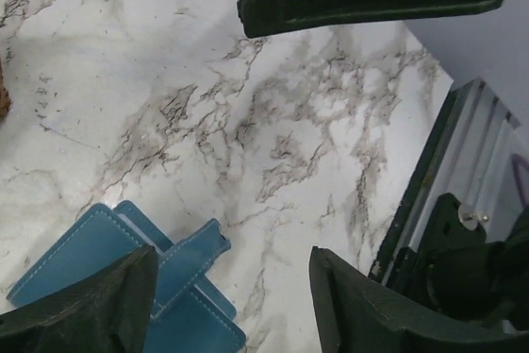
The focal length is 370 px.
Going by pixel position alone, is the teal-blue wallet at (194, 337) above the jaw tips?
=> No.
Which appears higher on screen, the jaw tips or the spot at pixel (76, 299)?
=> The jaw tips.
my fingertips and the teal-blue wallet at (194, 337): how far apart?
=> 67 millimeters.
